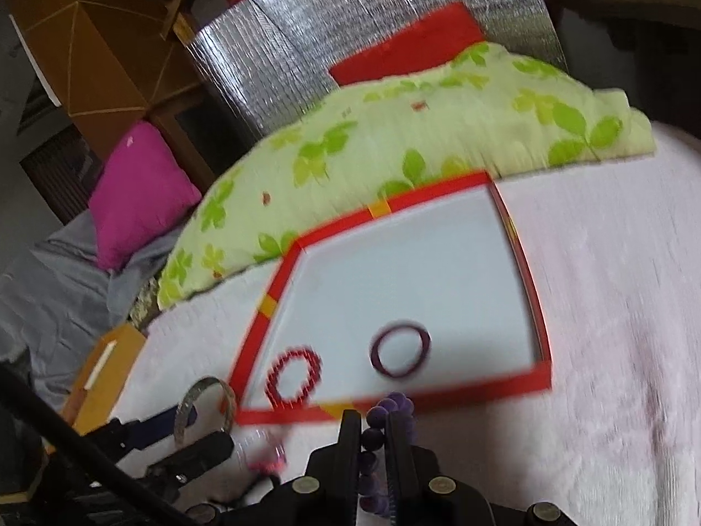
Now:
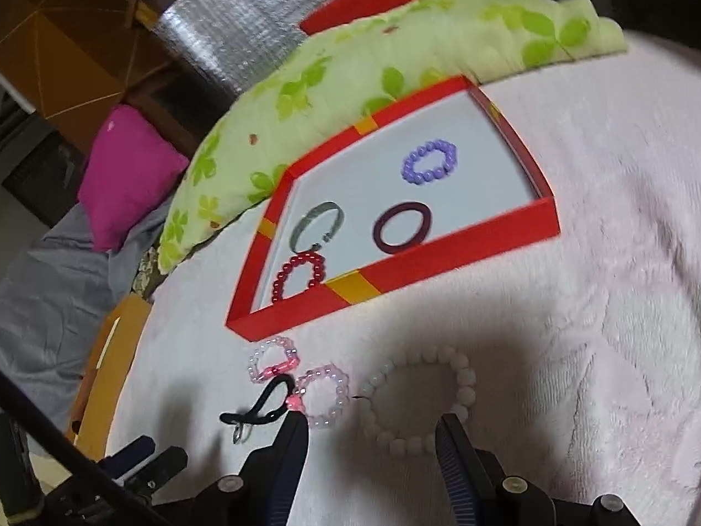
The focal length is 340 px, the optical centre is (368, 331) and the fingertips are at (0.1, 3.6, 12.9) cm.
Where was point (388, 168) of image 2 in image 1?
[395, 266]
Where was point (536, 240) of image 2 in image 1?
[526, 392]
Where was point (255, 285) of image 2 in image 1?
[250, 368]
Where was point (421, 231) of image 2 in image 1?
[417, 361]
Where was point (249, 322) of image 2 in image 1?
[242, 414]
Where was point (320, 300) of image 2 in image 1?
[311, 414]
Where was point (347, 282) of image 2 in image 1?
[339, 407]
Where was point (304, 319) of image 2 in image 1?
[295, 420]
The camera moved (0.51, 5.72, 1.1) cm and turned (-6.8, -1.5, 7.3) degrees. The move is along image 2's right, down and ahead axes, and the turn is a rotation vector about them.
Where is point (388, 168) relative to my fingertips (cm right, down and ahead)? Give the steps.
Same point in image 1: (395, 266)
Lens distortion: too large to triangulate
Estimated depth ≈ 30.4 cm
Right of the camera ≈ 1.9 cm
Down from the camera ≈ -15.8 cm
Offset = (right, down, depth) - fingertips = (1.9, -15.8, 30.4) - (0.1, 3.6, 12.9) = (1.8, -19.4, 17.5) cm
Between the fingers? no
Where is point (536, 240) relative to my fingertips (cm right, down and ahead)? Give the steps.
Same point in image 1: (526, 392)
Lens distortion: too large to triangulate
Estimated depth ≈ 17.9 cm
Right of the camera ≈ 10.0 cm
Down from the camera ≈ -5.4 cm
Offset = (right, down, depth) - fingertips = (10.0, -5.4, 17.9) - (0.1, 3.6, 12.9) = (9.9, -9.0, 5.0) cm
Between the fingers? no
